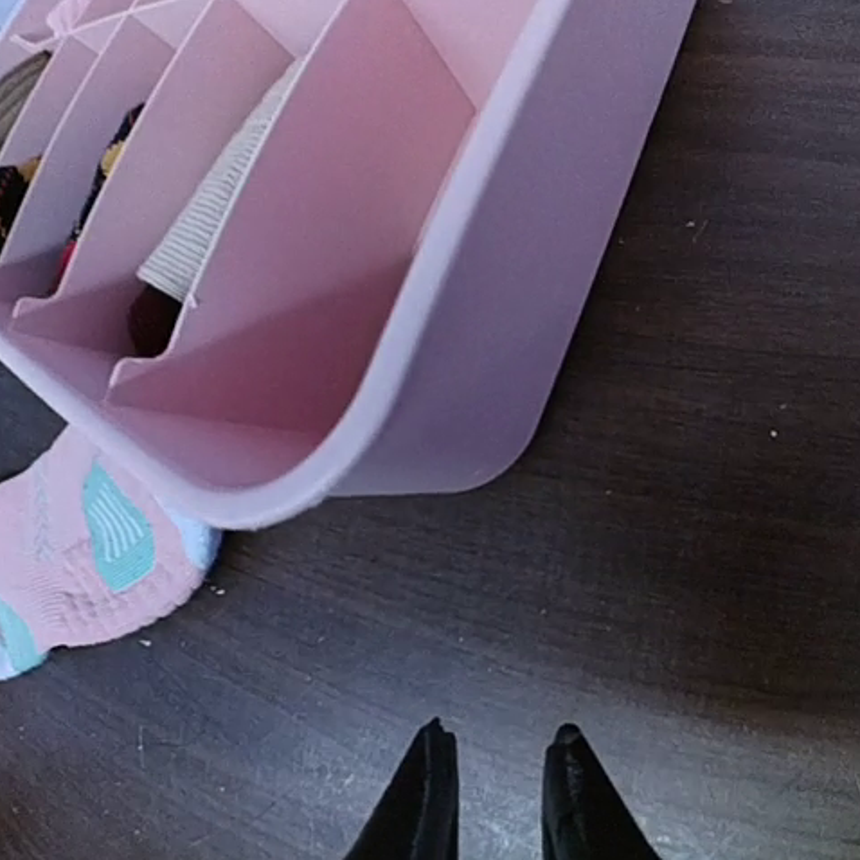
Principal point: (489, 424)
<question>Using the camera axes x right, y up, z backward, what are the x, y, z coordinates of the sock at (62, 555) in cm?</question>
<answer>(-17.3, -5.3, -20.1)</answer>
